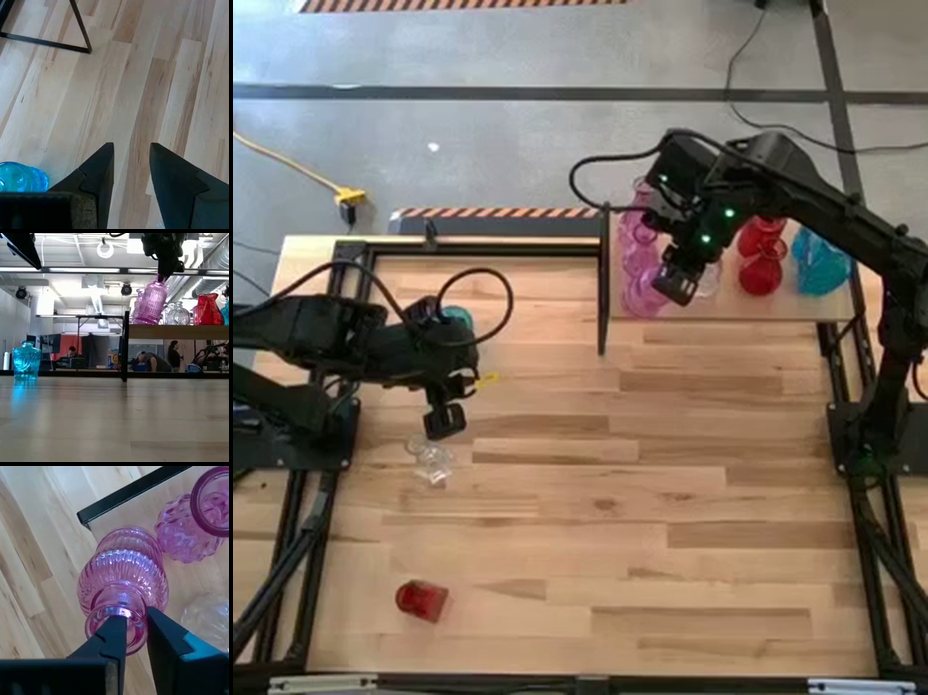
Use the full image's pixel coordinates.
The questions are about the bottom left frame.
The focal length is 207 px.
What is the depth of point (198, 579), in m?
0.216
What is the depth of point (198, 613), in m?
0.191
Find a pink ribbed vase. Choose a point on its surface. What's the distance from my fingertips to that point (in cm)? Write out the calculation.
Where the fingertips would meet: at (136, 615), depth: about 10.9 cm
Pink ribbed vase: at (124, 580), depth: about 11.5 cm
Ahead = object depth - fingertip depth = 11.5 - 10.9 = 0.6 cm
Right of the fingertips: about -0.6 cm
Down from the fingertips: about -1.8 cm
Total distance = sqrt(ahead^2 + right^2 + down^2) = sqrt(0.6^2 + (-0.6)^2 + (-1.8)^2) = 2.0 cm
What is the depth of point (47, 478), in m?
0.373
